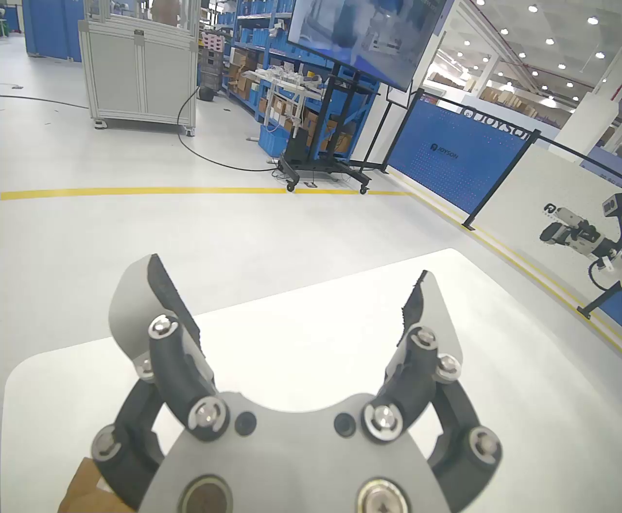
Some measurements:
the spot at (460,442) z distance from camera (metres): 0.06
depth to the spot at (138,98) (metres): 2.08
the spot at (147,230) camera distance (metres): 1.29
the spot at (502,384) to the spot at (399,67) dist (metres): 2.61
